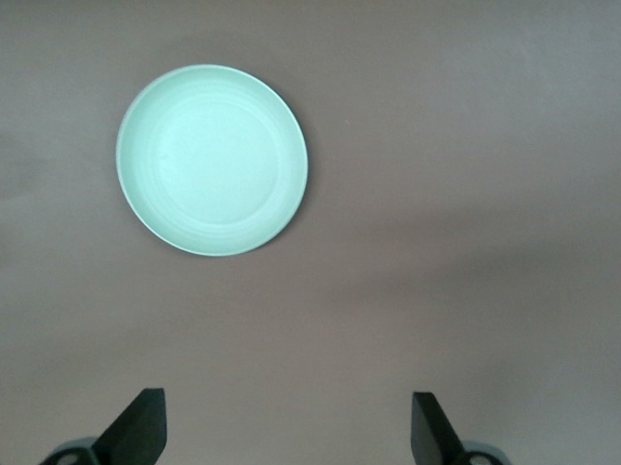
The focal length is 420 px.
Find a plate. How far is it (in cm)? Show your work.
Position in the image: (212, 153)
Endpoints: (212, 65), (212, 255)
Size in pixels = 255 - 65 = 190 px
True size ≈ 22.8 cm
Depth = focal length · true size / size in pixels = 420 · 22.8 / 190 = 50.4 cm
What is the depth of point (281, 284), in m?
0.566
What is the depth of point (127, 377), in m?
0.577
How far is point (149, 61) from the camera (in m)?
0.500
